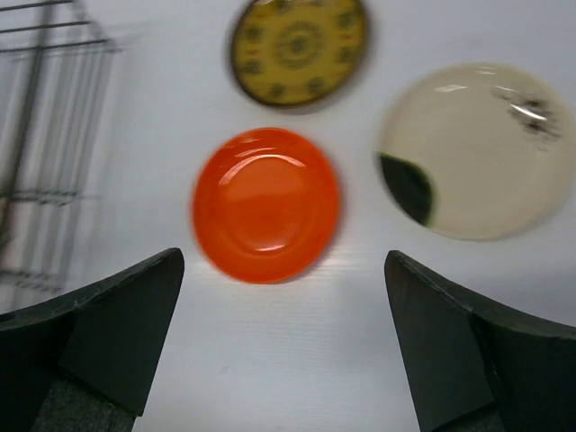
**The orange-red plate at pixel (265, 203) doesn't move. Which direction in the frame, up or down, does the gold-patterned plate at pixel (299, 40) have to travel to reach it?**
down

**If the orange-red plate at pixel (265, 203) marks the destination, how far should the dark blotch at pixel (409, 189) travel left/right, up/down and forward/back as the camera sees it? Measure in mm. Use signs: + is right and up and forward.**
(-128, -11, +43)

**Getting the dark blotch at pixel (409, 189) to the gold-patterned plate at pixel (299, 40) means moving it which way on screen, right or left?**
left

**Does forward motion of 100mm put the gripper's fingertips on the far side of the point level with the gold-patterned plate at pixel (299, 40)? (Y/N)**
N

